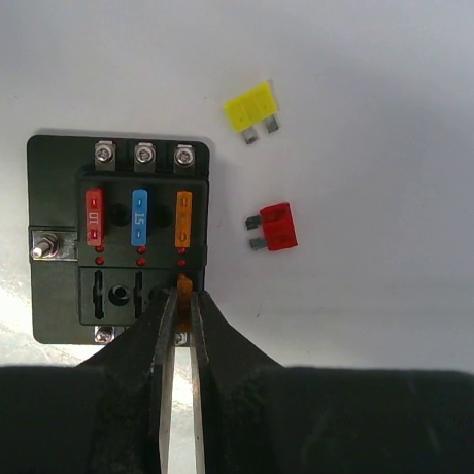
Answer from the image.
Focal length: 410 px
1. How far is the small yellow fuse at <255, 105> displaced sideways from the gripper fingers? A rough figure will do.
right 3 cm
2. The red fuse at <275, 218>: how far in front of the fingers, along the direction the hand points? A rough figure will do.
4 cm
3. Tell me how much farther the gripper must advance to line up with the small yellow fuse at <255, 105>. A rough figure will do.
6 cm
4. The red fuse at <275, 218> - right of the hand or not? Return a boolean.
true
